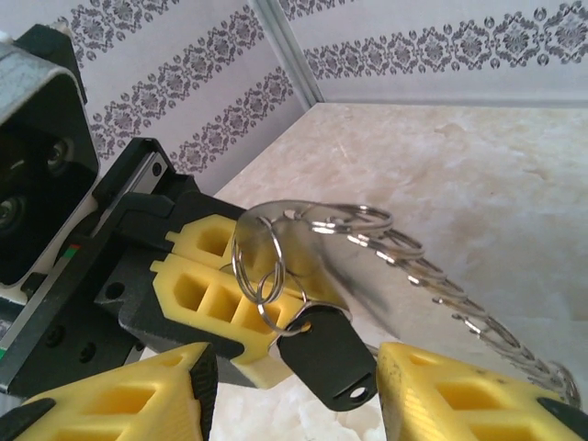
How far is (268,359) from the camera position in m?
0.108

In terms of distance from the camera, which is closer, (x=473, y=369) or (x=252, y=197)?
(x=473, y=369)

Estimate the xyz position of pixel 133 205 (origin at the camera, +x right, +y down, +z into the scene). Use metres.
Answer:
(-0.056, -0.007, 0.126)

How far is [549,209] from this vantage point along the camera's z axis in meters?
0.345

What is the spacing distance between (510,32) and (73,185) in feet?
1.758

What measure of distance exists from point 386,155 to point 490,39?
7.87 inches

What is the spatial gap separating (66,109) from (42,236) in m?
0.040

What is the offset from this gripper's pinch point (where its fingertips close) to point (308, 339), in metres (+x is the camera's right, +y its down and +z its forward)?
(0.004, 0.000, 0.018)

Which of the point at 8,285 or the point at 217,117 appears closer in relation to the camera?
the point at 8,285

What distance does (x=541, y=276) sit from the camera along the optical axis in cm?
30.5

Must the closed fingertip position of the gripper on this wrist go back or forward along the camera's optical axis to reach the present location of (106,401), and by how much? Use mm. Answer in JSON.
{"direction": "back", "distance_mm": 24}

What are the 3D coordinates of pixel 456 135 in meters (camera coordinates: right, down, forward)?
(0.222, -0.122, 0.493)

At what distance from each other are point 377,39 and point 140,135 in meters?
0.457

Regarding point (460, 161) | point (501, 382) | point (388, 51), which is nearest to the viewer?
point (501, 382)

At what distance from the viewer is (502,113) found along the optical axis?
1.568 ft

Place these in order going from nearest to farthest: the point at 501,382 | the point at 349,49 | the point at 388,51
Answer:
the point at 501,382, the point at 388,51, the point at 349,49

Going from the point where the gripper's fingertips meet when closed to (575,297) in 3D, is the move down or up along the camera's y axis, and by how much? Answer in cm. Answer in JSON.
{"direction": "down", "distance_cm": 2.2}

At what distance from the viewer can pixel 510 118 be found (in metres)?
0.463

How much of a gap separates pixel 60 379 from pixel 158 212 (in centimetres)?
5.9

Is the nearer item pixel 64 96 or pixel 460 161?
pixel 64 96

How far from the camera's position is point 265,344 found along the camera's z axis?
4.24 inches

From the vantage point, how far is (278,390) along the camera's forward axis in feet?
1.148

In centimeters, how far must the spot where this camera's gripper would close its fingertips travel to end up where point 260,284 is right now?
2.6

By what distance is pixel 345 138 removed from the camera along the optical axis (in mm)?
635

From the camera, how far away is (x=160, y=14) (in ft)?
2.079

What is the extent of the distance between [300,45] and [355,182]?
40.2 centimetres

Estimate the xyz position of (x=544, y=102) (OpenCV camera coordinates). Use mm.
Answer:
(330, -161, 472)
